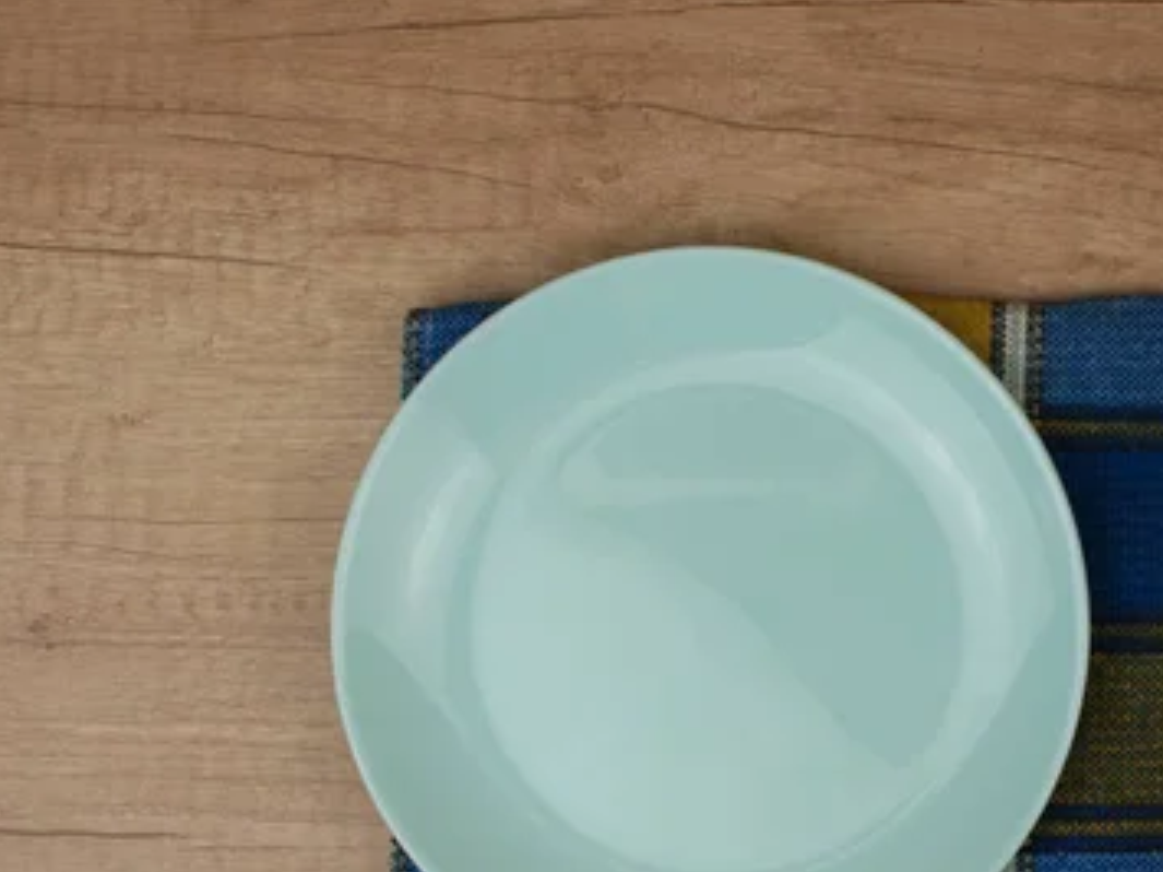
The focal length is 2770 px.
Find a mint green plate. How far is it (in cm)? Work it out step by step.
Location: (712, 624)
Opposite edges: (352, 506), (1066, 742)
Apparent size = sqrt((1066 - 352)^2 + (742 - 506)^2) = 752 px
Actual size: about 19.3 cm
Depth = focal length * actual size / apparent size = 2770 * 19.3 / 752 = 71.1 cm
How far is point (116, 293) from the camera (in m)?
0.741
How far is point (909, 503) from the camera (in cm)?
71.3
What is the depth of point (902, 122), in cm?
73.6
